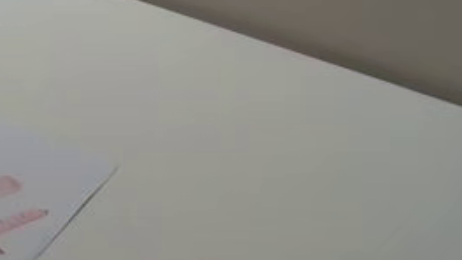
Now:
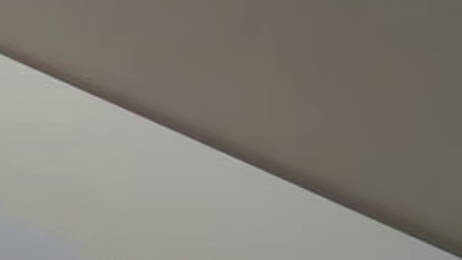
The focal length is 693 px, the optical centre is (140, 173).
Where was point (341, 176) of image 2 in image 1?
[260, 9]
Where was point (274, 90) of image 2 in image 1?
out of view
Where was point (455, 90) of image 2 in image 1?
out of view
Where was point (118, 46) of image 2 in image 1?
out of view
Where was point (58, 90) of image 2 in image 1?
out of view
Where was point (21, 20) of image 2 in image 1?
out of view
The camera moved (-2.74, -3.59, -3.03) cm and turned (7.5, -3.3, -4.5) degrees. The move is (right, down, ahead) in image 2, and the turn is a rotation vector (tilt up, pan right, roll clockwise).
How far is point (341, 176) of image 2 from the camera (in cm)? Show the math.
Match in image 1: (260, 9)
Lens distortion: small
With the camera's turn undone = (260, 9) rotated by (-7.5, 3.3, 4.5) degrees = (307, 112)
Disparity in y = 112 - 176 = -64 px
Pixels from centre = 112 - 173 = -61 px
Depth = (focal length * move down - pixels from centre * move ahead) / disparity = (693 * (-3.59) - (-61) * (-3.03)) / (-64) = (-2487.87 - 184.83) / (-64) = -2672.7 / (-64) = 41.8 cm
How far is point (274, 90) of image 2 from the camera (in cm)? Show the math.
Match in image 1: out of view, so can't triangulate
Estimated depth ≈ 41.7 cm
